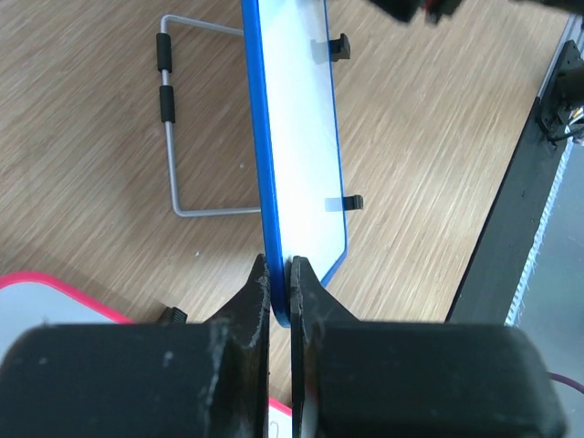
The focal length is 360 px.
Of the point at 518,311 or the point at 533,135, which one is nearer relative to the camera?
the point at 518,311

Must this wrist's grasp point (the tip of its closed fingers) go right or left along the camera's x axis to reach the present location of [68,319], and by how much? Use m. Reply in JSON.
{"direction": "left", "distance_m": 0.128}

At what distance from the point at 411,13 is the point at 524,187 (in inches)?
15.48

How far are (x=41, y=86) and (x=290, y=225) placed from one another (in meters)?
0.204

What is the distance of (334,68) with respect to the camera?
0.358 meters

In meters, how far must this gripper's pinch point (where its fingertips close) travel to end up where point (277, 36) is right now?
0.101

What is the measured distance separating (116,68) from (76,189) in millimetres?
91

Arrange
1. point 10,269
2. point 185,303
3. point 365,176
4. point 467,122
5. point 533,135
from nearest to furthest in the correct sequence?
1. point 10,269
2. point 185,303
3. point 365,176
4. point 467,122
5. point 533,135

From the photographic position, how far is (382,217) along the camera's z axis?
38.6 cm

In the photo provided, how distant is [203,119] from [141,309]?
0.501 feet

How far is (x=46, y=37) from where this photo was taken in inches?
9.21

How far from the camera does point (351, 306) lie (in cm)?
36.0

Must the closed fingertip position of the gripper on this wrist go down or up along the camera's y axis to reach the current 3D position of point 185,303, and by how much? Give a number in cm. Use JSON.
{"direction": "down", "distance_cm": 4.5}

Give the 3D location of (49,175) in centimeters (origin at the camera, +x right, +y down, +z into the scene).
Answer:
(-15.9, -3.0, 23.2)

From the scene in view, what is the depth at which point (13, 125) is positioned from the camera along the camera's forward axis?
22.3 cm

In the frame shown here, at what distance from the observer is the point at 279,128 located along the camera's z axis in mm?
149

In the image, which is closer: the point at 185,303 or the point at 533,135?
the point at 185,303

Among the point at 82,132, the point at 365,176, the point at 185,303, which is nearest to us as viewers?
the point at 82,132

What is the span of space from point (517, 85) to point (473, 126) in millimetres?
145

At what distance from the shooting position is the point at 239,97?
304 mm

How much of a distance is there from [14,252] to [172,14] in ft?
0.673

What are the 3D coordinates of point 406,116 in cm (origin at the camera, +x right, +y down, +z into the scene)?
(13.0, -12.0, 41.0)

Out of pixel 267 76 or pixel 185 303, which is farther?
pixel 185 303

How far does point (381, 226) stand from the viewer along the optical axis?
38.5 centimetres

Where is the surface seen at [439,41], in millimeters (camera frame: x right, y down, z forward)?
(184, -225, 445)

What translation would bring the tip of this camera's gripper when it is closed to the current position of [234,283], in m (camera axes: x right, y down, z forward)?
(-0.045, 0.033, 0.147)

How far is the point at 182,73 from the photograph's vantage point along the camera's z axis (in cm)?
28.0
